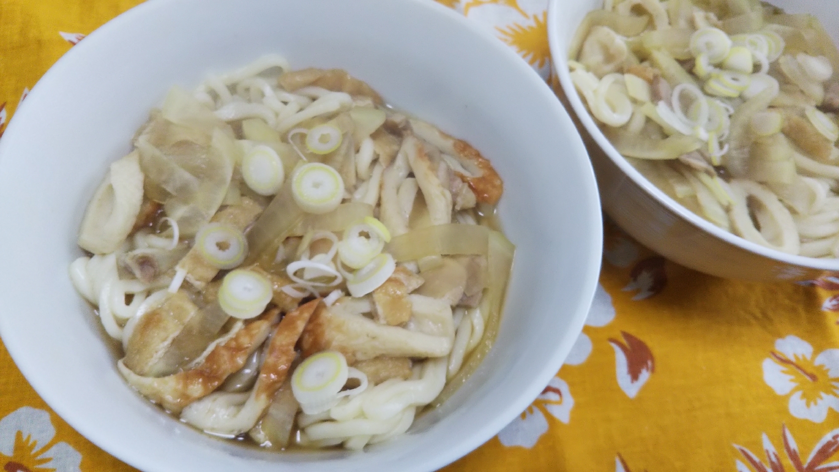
[request] How much length does the browned chikuwa piece near (206,370) have?
[reply] Approximately 0.050 meters
[request] To pick up the sliced green onion near (324,381), how wide is it across?
[reply] Approximately 0.018 meters
[request] How far away does the sliced green onion near (324,381) sit from the point where this was shot?
[reply] Approximately 0.198 meters
[request] Between the sliced green onion near (324,381) and the browned chikuwa piece near (206,370), how far is it?
[reply] Approximately 0.040 meters
